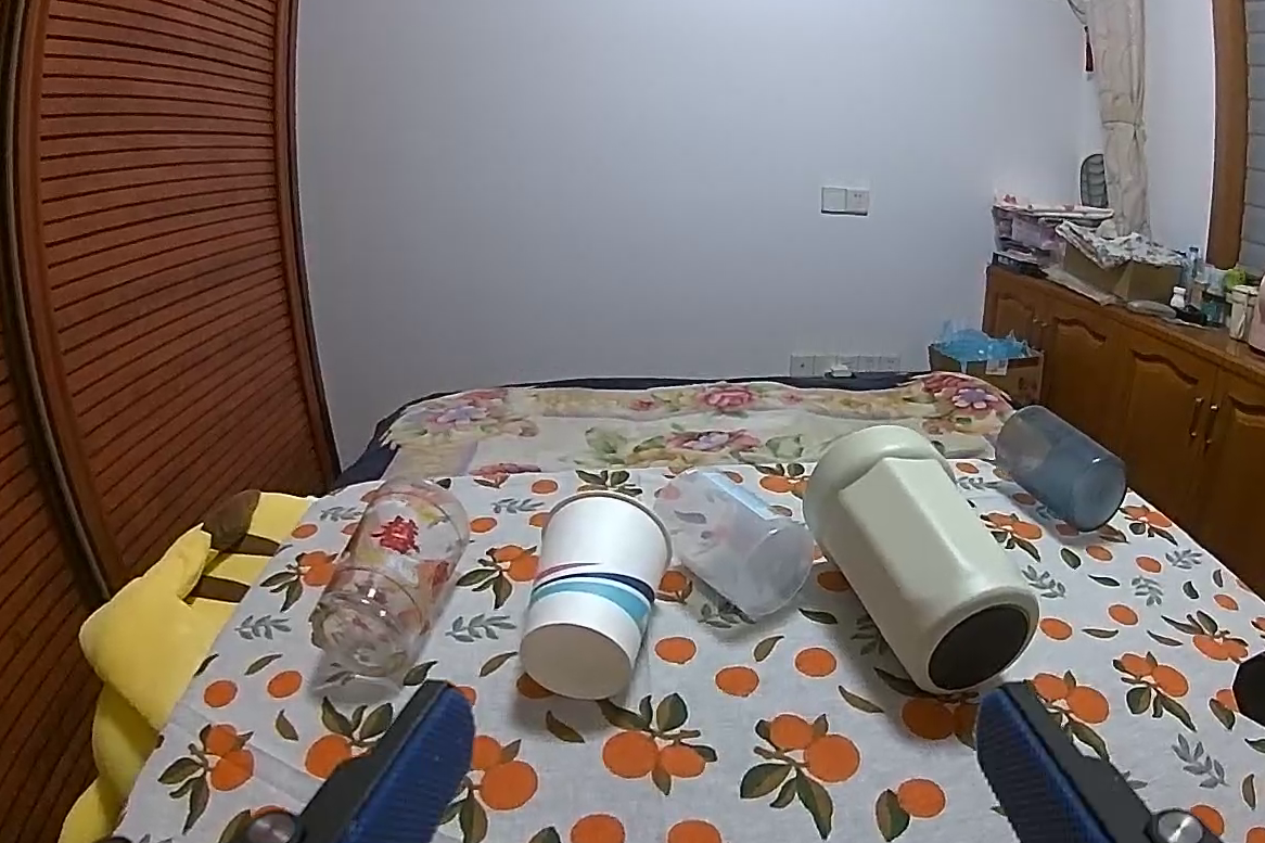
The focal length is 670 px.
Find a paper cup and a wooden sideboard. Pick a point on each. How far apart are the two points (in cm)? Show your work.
Paper cup: pixel (603, 549), depth ≈ 30.3 cm
Wooden sideboard: pixel (1224, 442), depth ≈ 126.0 cm
Offset in the image plane ≈ 124.7 cm
Depth offset = 126.0 - 30.3 = 95.7 cm
Straight-line distance = sqrt(offset in the image plane^2 + depth offset^2) = sqrt(124.7^2 + 95.7^2) = 157.2 cm
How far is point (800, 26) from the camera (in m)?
1.758
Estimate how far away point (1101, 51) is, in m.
1.620
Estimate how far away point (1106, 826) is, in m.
0.069
